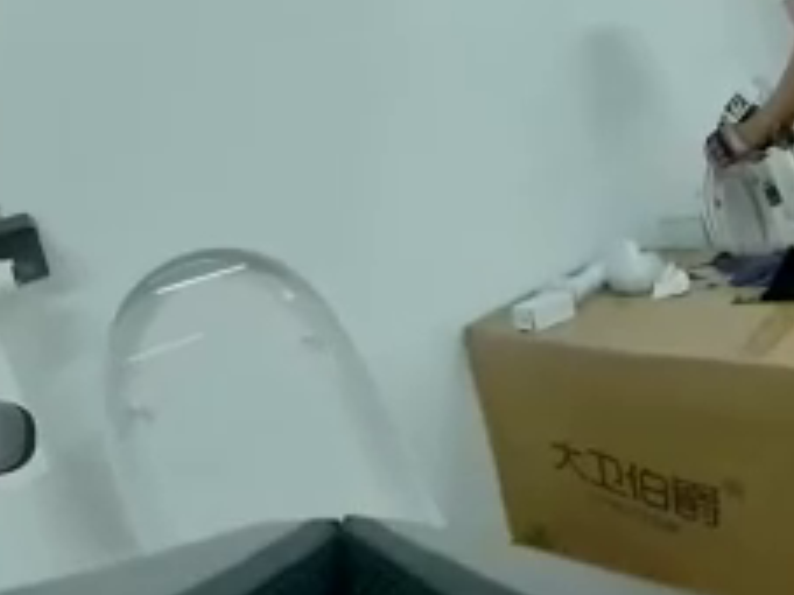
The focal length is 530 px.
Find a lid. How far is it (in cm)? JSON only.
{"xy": [236, 386], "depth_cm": 69.2}
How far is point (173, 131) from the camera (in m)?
0.879
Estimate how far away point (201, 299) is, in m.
0.701
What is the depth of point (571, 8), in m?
1.303
